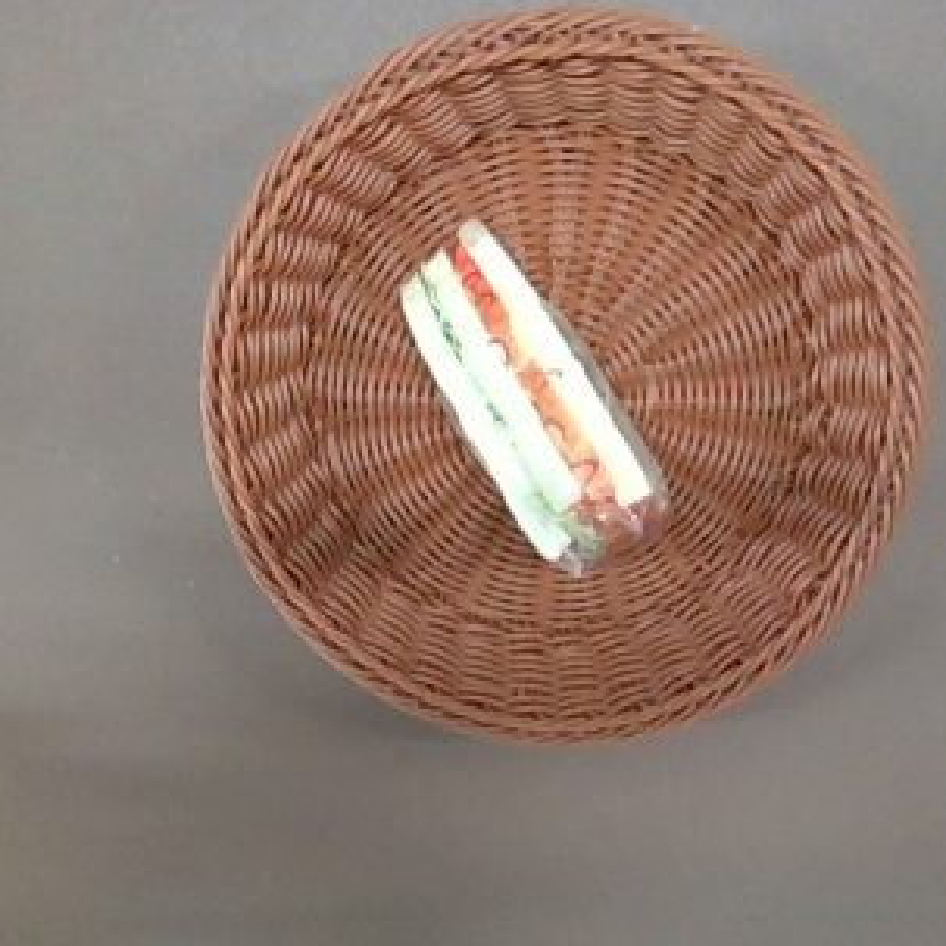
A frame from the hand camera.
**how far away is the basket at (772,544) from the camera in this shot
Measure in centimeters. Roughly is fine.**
About 54 cm from the camera.

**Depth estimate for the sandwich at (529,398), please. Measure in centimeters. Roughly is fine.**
45 cm.

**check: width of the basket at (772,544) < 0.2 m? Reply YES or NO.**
NO

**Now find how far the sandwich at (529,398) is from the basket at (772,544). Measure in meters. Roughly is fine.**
~0.15 m

